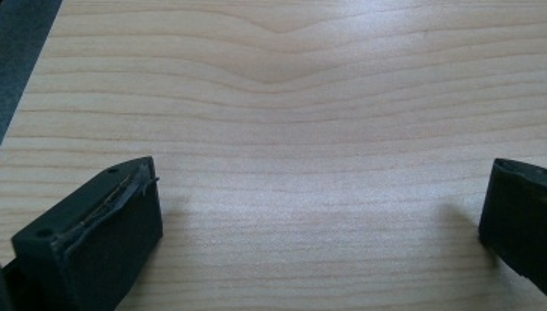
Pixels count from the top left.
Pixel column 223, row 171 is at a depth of 136 mm.
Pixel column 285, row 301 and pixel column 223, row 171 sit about 56 mm from each other.
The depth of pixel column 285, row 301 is 112 mm.
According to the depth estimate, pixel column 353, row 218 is 125 mm from the camera.
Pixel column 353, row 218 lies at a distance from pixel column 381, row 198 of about 15 mm.
